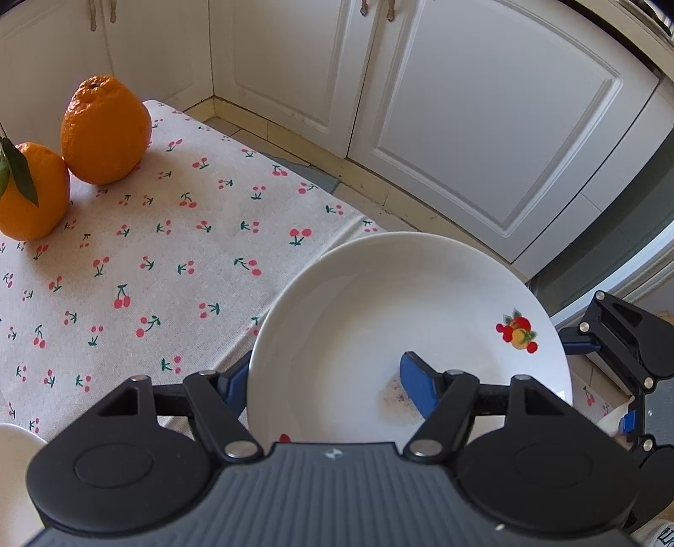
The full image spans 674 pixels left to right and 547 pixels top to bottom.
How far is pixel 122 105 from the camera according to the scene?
167mm

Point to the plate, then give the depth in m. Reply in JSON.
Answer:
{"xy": [405, 320], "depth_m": 0.168}

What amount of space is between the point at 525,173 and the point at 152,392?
781mm

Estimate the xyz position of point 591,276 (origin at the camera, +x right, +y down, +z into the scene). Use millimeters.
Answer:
(631, -16, 578)

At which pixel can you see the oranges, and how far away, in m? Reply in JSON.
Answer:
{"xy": [105, 131], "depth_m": 0.166}

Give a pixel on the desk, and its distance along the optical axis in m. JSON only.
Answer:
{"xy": [169, 236], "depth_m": 0.193}

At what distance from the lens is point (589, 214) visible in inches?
21.45

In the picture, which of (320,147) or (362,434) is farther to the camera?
(320,147)

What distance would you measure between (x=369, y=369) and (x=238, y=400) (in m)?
0.070

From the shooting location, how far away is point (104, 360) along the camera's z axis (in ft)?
0.479

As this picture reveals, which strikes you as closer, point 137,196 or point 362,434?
point 362,434

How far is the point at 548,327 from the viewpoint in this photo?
0.500ft

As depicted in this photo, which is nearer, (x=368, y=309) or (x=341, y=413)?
(x=341, y=413)

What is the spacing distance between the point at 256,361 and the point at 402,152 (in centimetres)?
79.7

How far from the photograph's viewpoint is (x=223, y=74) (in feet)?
3.016

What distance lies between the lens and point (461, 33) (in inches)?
17.70

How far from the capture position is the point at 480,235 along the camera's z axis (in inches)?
32.21

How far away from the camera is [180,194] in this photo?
213 millimetres

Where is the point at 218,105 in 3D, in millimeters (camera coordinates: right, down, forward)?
(-461, -710, 1055)
